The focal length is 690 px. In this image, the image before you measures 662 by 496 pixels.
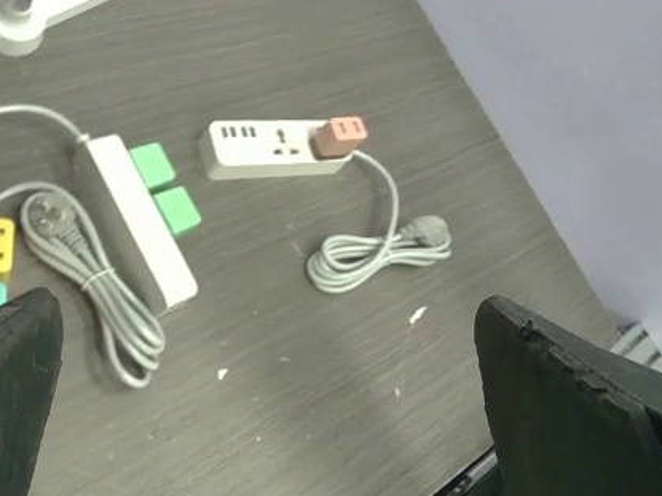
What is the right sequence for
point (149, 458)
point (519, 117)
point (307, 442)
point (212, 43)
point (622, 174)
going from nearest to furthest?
point (149, 458) → point (307, 442) → point (212, 43) → point (622, 174) → point (519, 117)

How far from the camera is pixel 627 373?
9.8 cm

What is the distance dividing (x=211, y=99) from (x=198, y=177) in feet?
0.314

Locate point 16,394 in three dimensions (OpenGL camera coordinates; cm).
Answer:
(-5.5, -2.6, -11.8)

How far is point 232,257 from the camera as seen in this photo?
0.647 m

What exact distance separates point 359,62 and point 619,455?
0.790 m

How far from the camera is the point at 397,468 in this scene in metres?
0.657

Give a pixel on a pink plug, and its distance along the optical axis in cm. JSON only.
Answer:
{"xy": [340, 136], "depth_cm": 67.5}

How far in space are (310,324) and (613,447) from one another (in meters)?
0.578

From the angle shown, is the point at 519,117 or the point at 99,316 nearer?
the point at 99,316

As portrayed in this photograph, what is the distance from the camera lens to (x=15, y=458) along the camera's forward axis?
0.118m

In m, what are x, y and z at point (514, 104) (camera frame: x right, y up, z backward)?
(0.241, 0.191, -0.926)

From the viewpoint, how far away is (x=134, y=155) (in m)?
0.598

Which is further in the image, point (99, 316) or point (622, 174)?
point (622, 174)

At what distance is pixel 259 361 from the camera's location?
24.51 inches

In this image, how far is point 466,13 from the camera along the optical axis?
36.57 inches

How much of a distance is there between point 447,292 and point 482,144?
0.233m

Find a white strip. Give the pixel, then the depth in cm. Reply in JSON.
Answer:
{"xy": [271, 149], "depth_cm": 68.2}

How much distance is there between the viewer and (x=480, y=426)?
72.5cm
